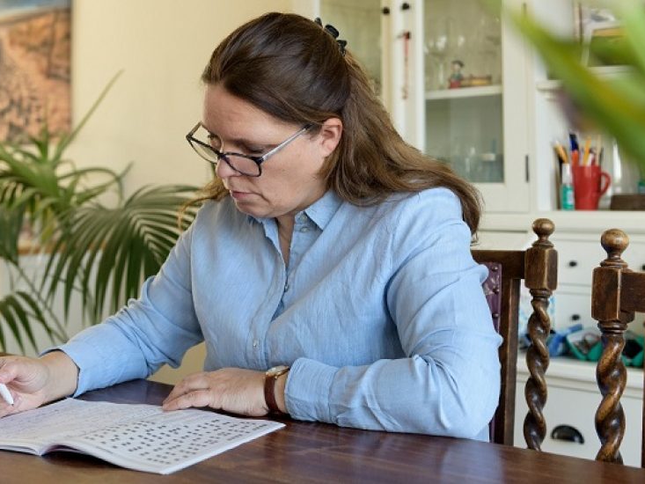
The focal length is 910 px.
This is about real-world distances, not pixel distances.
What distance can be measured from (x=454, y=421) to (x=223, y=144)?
546 mm

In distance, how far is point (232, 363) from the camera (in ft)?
4.68

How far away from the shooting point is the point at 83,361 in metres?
1.39

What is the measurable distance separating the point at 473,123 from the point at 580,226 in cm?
47

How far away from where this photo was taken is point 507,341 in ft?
4.58

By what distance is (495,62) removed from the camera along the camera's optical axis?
2.67 m

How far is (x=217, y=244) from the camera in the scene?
1.52 m

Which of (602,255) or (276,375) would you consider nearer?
(276,375)

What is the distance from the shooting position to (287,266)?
1.43 metres

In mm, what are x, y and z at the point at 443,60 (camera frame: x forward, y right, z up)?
(2784, 371, 556)

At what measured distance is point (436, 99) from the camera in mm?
2777

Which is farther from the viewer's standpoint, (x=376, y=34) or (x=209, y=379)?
(x=376, y=34)

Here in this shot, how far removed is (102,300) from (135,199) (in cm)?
56

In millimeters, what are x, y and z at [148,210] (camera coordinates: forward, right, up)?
(2956, -570, 102)

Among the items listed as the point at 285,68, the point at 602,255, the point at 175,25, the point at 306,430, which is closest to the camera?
the point at 306,430

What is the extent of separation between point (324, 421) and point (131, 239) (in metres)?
1.64

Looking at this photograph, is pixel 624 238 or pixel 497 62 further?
pixel 497 62

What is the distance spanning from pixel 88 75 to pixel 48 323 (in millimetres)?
1115

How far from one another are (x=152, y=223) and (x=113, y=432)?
2.06m

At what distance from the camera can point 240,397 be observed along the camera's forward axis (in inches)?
46.9

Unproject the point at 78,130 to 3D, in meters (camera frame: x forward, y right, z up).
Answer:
(3.75, -1.01, 0.46)

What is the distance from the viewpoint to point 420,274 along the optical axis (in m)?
1.24

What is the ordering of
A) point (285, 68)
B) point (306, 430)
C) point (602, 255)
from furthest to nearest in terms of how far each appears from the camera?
point (602, 255)
point (285, 68)
point (306, 430)
